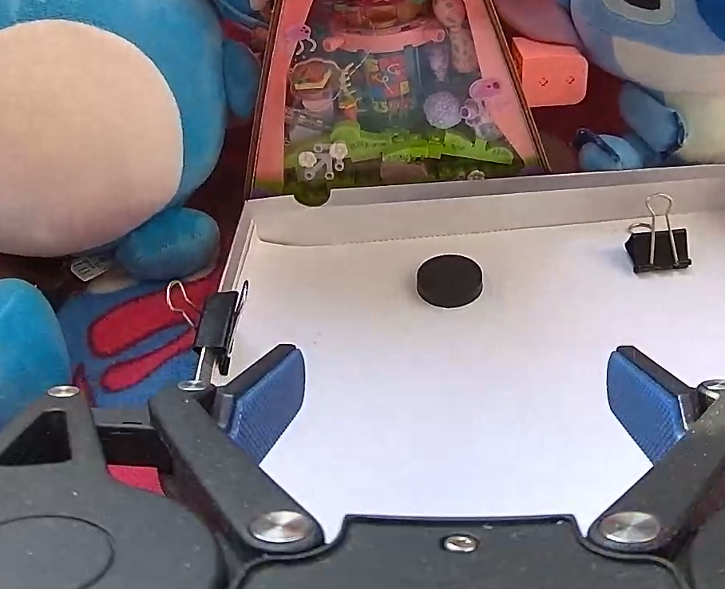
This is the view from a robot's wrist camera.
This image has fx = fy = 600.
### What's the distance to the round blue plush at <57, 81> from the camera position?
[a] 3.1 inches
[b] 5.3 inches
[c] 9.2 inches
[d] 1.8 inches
[c] 9.2 inches

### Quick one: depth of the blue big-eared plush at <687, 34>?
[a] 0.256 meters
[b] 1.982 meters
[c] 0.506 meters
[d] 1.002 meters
[a] 0.256 meters

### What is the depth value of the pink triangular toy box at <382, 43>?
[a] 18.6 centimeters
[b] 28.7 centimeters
[b] 28.7 centimeters

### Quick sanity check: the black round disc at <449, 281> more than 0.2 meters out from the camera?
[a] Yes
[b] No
[a] Yes

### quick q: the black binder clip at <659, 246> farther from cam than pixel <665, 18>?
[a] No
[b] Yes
[b] Yes

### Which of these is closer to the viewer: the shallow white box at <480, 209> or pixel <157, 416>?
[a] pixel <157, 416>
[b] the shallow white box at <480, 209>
[a] pixel <157, 416>

